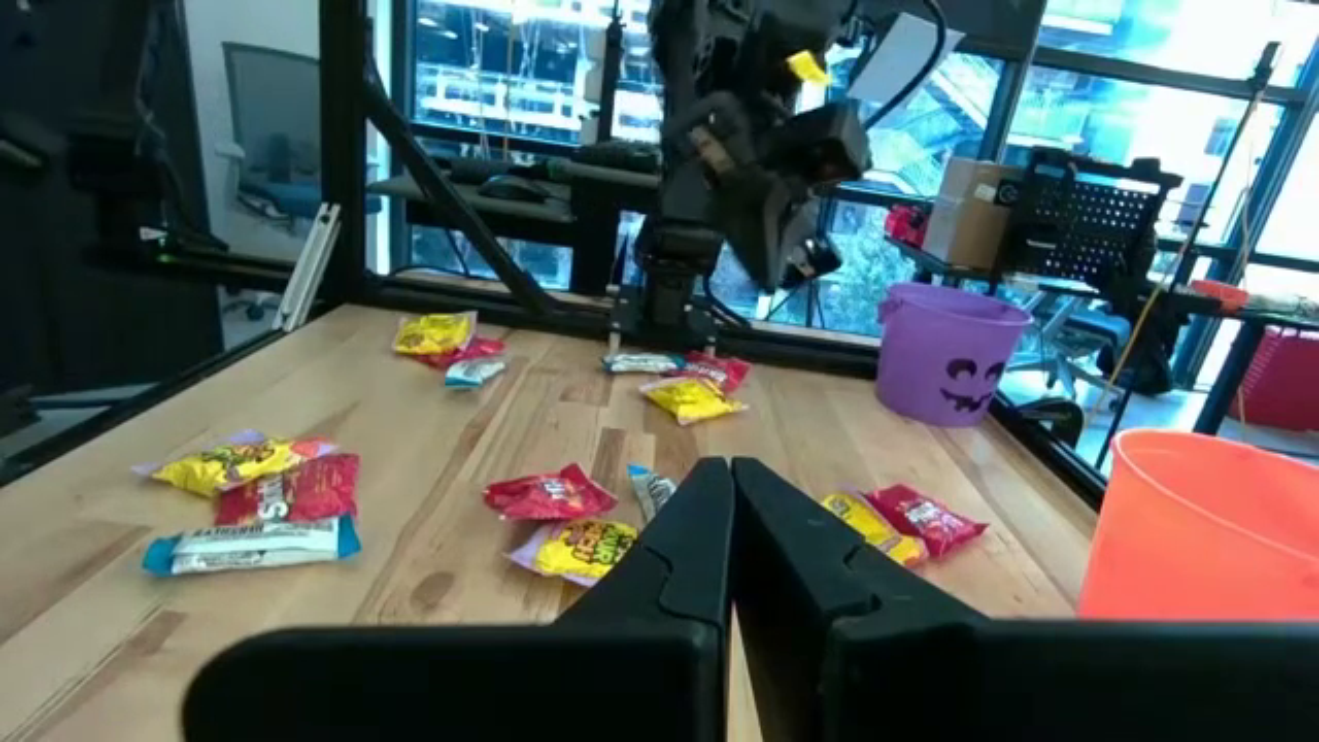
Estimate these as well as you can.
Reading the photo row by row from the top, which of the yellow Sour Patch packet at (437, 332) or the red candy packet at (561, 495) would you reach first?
the yellow Sour Patch packet
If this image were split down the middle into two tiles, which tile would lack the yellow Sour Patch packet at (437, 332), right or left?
right
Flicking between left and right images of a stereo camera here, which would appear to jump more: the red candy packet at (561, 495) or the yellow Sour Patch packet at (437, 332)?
the red candy packet
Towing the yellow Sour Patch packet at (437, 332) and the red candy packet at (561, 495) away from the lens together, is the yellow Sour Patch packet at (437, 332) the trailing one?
no
